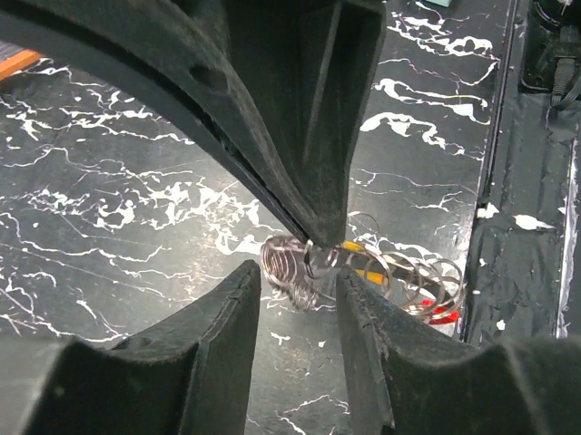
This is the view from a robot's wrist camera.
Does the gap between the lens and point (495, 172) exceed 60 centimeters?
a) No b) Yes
a) No
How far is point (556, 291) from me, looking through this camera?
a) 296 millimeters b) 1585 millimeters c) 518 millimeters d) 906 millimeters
a) 296 millimeters
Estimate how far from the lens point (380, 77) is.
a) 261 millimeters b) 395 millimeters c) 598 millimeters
b) 395 millimeters
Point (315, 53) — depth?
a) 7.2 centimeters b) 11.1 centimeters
b) 11.1 centimeters
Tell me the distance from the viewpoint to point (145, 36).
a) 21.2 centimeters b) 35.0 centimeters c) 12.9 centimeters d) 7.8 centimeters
d) 7.8 centimeters
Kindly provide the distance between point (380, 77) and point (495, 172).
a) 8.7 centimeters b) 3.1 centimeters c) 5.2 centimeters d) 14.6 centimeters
d) 14.6 centimeters
